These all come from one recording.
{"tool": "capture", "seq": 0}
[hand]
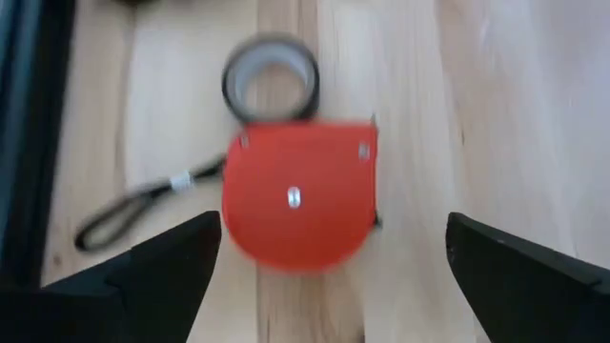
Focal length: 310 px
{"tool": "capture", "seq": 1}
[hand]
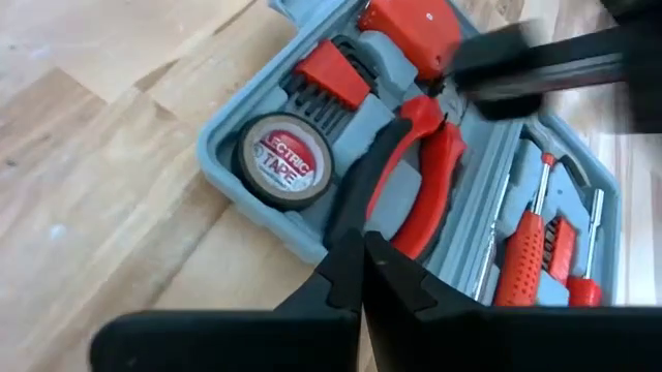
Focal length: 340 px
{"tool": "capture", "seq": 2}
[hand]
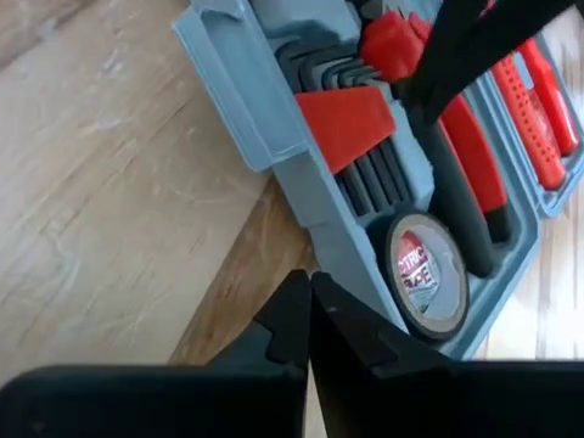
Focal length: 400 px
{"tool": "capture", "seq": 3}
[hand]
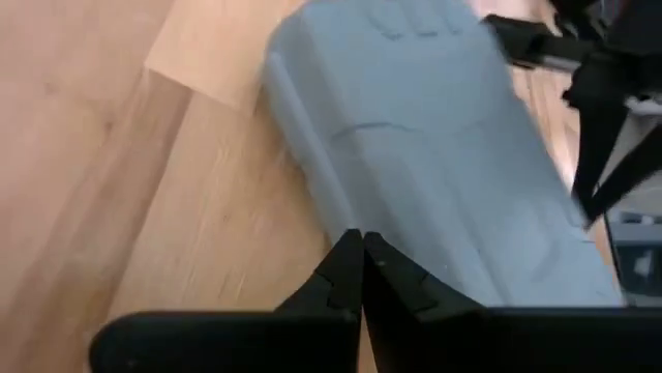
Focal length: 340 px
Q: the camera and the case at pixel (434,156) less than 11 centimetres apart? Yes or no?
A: no
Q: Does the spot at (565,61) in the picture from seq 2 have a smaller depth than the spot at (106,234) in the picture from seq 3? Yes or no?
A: no
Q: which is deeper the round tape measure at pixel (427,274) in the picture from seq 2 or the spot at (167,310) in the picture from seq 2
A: the round tape measure at pixel (427,274) in the picture from seq 2
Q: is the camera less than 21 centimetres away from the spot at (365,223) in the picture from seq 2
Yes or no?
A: yes
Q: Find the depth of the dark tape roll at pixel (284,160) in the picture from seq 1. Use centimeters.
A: roughly 14 centimetres
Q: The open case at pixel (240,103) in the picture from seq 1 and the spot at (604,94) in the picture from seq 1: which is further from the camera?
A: the spot at (604,94) in the picture from seq 1
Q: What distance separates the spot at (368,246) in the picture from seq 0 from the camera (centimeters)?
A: roughly 13 centimetres
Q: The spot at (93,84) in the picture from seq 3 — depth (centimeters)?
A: roughly 12 centimetres
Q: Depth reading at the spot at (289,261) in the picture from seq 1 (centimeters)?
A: roughly 15 centimetres
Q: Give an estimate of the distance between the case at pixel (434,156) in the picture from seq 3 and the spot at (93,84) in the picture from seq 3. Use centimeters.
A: roughly 14 centimetres
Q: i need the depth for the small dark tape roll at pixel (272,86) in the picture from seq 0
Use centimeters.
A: roughly 15 centimetres
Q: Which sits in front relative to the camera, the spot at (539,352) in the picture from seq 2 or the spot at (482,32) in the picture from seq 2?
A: the spot at (482,32) in the picture from seq 2
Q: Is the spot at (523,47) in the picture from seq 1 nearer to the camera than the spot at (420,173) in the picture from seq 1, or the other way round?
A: the spot at (523,47) in the picture from seq 1
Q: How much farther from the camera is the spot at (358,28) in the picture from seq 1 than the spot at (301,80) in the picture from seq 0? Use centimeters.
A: 5 centimetres
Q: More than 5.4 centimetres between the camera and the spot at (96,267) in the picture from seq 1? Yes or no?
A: yes
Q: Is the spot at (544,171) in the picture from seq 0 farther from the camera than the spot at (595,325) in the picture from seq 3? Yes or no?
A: yes
